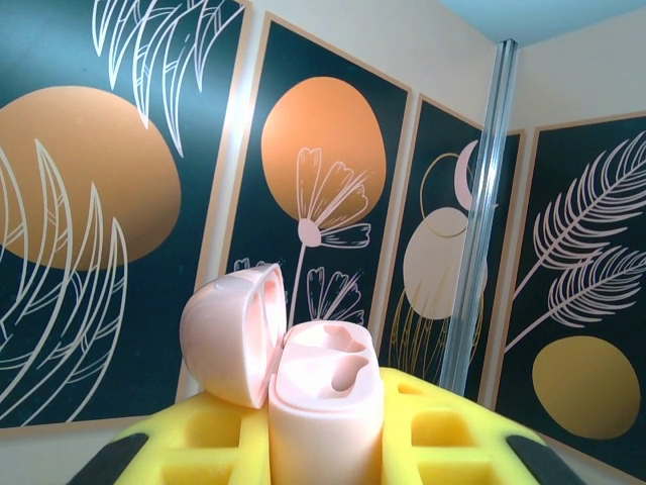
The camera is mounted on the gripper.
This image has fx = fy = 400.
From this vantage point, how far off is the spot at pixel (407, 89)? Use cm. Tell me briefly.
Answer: Roughly 78.7 cm from the viewpoint.
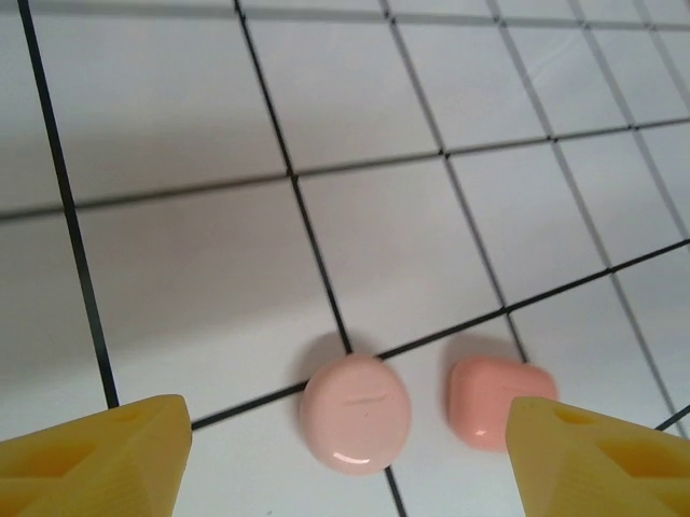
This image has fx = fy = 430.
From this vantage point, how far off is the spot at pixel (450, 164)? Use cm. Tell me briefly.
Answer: Roughly 26.0 cm from the viewpoint.
